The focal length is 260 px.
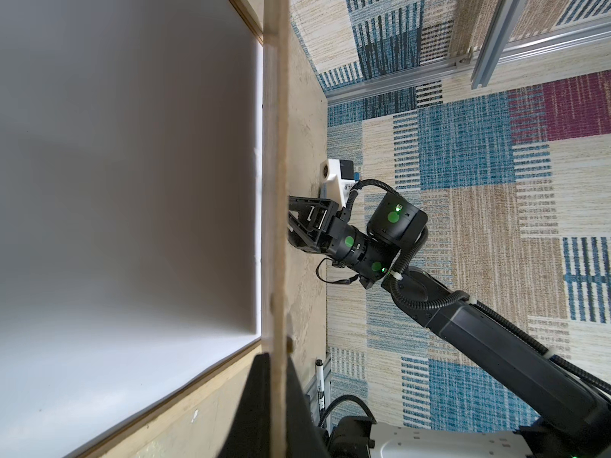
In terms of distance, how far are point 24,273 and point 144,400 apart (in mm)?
132

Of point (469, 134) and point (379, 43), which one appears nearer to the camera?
point (379, 43)

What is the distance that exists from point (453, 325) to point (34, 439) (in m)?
0.42

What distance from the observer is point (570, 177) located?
63.5 centimetres

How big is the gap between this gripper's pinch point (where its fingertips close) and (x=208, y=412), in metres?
0.24

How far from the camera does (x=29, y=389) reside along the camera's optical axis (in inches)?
4.99

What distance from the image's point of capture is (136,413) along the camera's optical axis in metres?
0.19

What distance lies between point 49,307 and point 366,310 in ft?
2.35

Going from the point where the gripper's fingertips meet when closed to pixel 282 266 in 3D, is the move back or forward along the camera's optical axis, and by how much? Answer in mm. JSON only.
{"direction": "back", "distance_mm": 28}

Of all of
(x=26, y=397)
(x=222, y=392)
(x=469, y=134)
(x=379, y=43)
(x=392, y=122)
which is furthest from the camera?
(x=392, y=122)

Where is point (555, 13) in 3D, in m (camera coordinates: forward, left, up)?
(0.601, -0.516, 0.422)

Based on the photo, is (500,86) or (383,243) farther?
(500,86)

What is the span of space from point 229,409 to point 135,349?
0.561 ft

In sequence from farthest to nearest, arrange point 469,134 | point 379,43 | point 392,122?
point 392,122, point 469,134, point 379,43

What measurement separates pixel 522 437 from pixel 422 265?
1.206 feet

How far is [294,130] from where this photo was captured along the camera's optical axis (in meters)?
0.52

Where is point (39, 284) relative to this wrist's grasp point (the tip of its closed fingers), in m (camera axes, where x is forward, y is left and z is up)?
(0.035, 0.139, 0.018)

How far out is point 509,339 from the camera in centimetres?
36.1

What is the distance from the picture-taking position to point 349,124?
811 mm

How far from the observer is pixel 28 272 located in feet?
0.41

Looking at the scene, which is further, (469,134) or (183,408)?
(469,134)

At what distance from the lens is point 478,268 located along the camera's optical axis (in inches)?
26.64

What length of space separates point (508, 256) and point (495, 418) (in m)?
0.34

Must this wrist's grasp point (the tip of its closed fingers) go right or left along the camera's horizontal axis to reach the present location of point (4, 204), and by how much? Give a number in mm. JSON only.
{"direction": "left", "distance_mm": 144}

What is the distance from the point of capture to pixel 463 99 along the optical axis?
2.343 ft

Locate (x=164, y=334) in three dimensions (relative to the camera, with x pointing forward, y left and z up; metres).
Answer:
(0.214, 0.125, -0.087)

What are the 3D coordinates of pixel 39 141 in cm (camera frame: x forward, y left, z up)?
(12.7, 15.3, 4.7)
